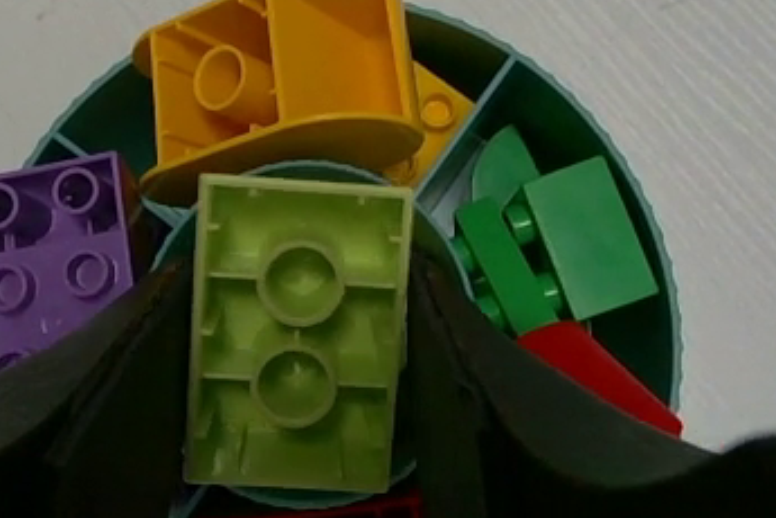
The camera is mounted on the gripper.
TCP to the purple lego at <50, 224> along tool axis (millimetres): 23
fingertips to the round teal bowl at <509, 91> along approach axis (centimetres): 6.2
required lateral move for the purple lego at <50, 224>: left
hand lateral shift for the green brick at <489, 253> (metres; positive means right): +0.039
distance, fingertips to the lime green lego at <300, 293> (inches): 0.3
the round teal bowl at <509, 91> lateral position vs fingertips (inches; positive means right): +1.8
